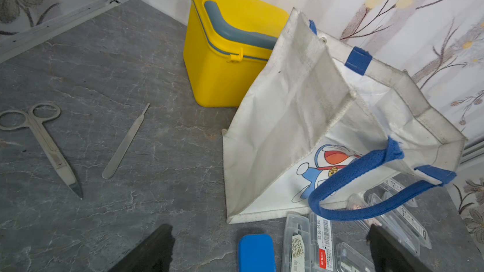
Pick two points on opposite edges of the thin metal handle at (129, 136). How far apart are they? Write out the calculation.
True size ≈ 11.9 cm
Opposite edges: (105, 178), (149, 103)
Size in the image = √((149 - 105)² + (178 - 103)²) = 87 px
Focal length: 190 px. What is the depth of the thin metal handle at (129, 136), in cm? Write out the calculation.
Distance = focal length · true size / size in the image = 190 · 11.9 / 87 = 26.0 cm
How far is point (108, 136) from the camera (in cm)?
25.8
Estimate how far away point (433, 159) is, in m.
0.28
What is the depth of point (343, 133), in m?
0.19
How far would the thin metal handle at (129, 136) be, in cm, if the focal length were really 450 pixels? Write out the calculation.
Distance = focal length · true size / size in the image = 450 · 11.9 / 87 = 61.6 cm
